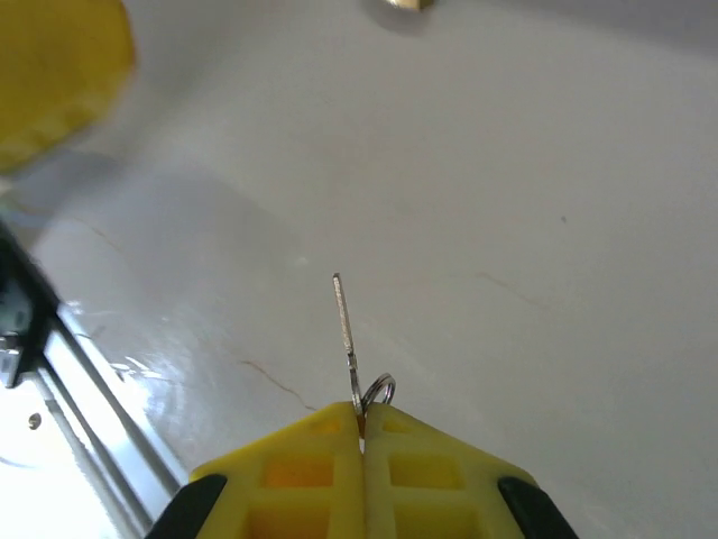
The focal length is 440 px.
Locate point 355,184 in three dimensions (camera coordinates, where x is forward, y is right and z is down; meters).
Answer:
(0.150, -0.001, -0.029)

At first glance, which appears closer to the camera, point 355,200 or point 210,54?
point 355,200

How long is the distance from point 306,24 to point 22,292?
0.239 metres

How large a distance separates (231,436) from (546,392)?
0.413ft

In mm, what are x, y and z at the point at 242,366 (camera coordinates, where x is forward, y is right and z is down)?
(177, -46, 39)

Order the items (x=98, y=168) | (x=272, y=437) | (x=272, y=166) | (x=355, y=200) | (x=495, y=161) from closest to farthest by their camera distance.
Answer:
(x=272, y=437) < (x=495, y=161) < (x=355, y=200) < (x=272, y=166) < (x=98, y=168)

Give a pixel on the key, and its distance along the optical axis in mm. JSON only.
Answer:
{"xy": [346, 331], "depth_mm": 147}

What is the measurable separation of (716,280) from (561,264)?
32 mm

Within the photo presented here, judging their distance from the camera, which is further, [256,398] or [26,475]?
[26,475]

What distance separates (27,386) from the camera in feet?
0.910

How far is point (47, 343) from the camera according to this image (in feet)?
0.876

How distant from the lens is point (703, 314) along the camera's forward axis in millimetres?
99

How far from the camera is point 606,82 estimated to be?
110 millimetres

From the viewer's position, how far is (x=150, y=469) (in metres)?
0.209

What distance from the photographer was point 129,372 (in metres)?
0.220

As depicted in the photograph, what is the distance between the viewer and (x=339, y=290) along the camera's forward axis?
149 mm

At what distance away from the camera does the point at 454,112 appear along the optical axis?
0.131 m

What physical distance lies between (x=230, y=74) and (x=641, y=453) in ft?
0.626
